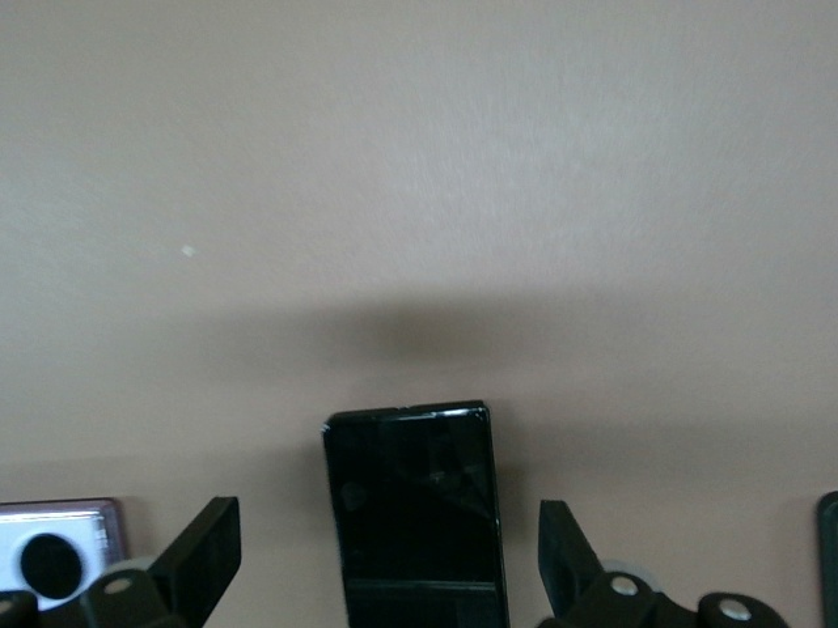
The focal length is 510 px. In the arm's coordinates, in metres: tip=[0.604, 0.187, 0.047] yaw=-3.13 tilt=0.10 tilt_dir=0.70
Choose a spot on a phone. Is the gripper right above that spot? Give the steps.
Phone: pixel (411, 470)
Where the gripper would land: (405, 457)
Gap right in the image ≈ 0.002 m
Gap up in the image ≈ -0.006 m
Image right, in the arm's axes = (cos(yaw), sin(yaw)) = (cos(-3.13), sin(-3.13)) = (-1.000, -0.012)
Image up, in the arm's axes = (-sin(yaw), cos(yaw)) = (0.012, -1.000)
Move = gap right × image right + gap up × image up = 0.002 × (-1.000, -0.012) + (-0.006) × (0.012, -1.000) = (-0.002, 0.006) m
New position = tip + move = (0.604, 0.187) + (-0.002, 0.006) = (0.602, 0.193) m
Length of the move = √((-0.002)² + 0.006²) = 0.006 m
Lined up (within 0.02 m)? 0.006 < 0.02, so yes
